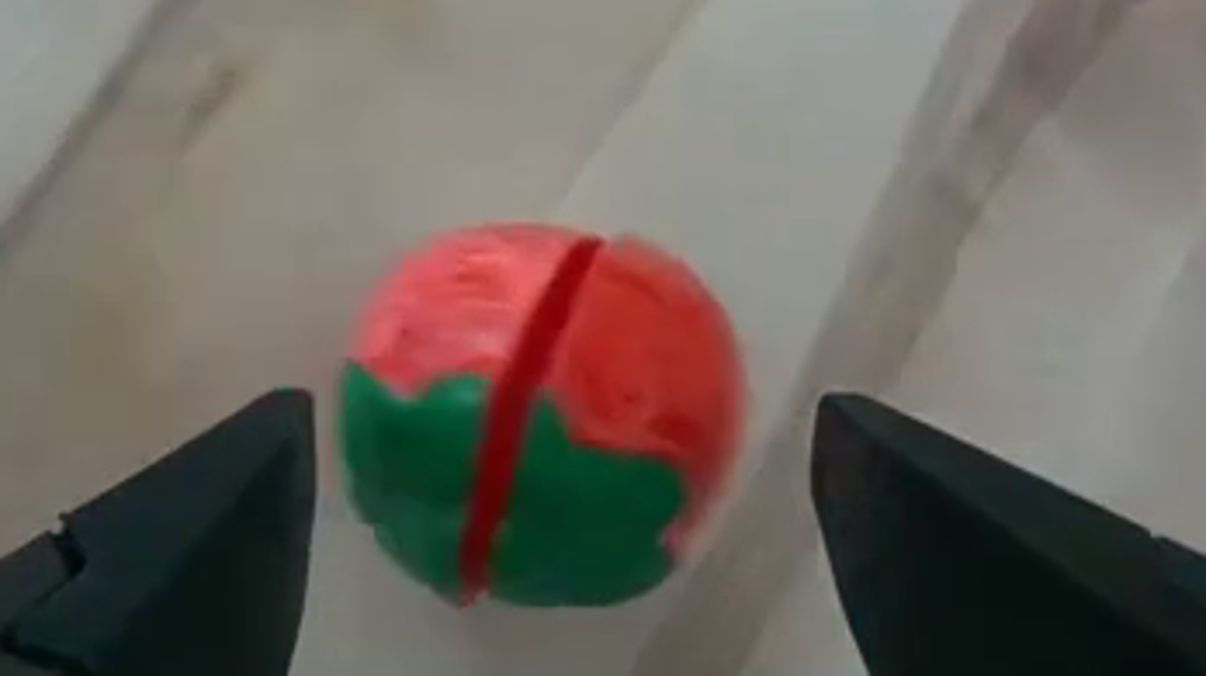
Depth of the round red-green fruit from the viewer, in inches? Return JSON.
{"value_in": 4.3}
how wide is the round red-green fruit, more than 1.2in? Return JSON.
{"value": true}
